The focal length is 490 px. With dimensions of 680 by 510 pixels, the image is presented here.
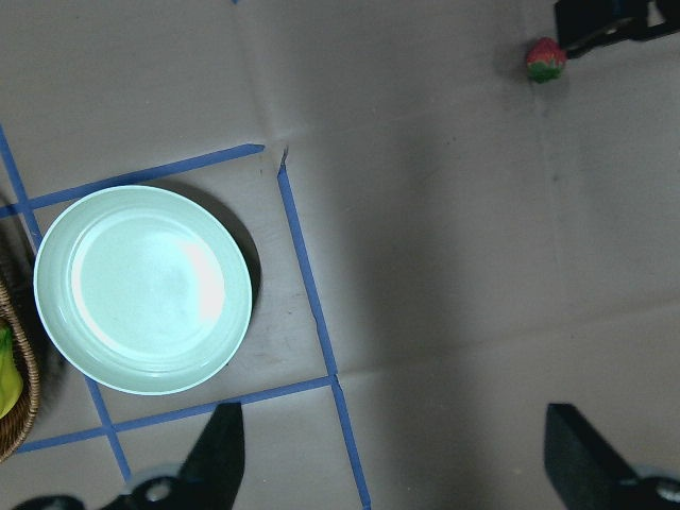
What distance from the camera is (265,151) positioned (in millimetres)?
448

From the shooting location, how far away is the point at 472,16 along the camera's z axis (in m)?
0.43

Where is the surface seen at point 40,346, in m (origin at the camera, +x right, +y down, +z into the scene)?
(-0.297, 0.089, 0.483)

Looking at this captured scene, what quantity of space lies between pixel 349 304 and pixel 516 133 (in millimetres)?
221

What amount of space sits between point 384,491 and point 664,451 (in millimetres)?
297

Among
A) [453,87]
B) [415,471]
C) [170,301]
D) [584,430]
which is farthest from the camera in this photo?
[415,471]

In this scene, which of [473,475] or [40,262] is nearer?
[40,262]

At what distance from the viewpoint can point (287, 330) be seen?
0.48 m

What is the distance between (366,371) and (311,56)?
300 millimetres

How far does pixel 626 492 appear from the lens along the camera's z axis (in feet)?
0.34

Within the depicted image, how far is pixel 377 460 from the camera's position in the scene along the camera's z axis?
51.2 cm

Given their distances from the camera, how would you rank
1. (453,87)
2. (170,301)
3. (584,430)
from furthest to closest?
(170,301) → (453,87) → (584,430)

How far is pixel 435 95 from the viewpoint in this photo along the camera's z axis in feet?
1.44

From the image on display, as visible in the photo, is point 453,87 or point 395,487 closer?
point 453,87

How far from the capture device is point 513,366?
49.2 centimetres

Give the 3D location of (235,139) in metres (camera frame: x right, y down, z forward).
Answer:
(-0.097, -0.106, 0.446)

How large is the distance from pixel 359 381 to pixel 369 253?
13.2 cm

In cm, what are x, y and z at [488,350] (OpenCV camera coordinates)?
(14.4, 9.2, 48.8)

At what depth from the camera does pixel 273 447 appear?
0.51m

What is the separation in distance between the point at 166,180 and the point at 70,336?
0.17m

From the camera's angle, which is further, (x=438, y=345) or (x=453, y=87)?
(x=438, y=345)

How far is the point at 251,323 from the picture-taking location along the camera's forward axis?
1.578ft

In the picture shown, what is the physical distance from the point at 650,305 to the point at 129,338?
1.672 ft
